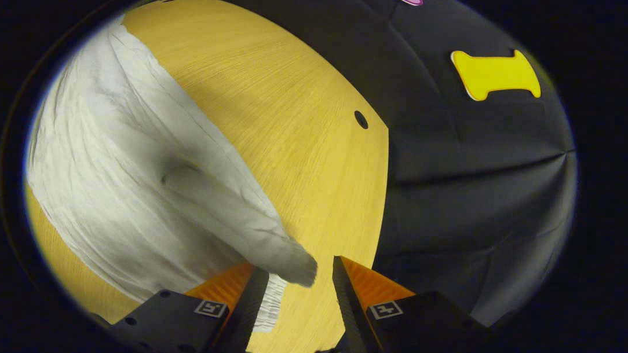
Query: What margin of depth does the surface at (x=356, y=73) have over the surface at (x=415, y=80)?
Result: roughly 2.2 in
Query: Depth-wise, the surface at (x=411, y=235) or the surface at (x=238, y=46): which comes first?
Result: the surface at (x=238, y=46)
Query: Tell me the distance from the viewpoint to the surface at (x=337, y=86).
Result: roughly 16.5 in
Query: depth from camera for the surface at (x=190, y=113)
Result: roughly 6.2 in
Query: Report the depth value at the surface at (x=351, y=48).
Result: roughly 13.7 in
